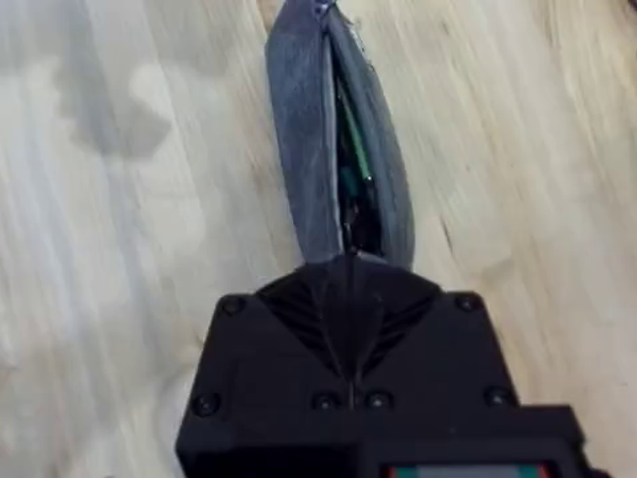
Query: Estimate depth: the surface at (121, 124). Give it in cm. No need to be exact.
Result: 40 centimetres
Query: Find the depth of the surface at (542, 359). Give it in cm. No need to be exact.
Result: 37 centimetres
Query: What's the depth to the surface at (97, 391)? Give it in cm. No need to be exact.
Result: 38 centimetres
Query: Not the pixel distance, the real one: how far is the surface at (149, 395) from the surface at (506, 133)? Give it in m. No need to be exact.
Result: 0.35 metres
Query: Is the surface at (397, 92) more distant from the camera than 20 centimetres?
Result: yes
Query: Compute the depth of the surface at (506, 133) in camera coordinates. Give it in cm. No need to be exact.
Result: 39 centimetres
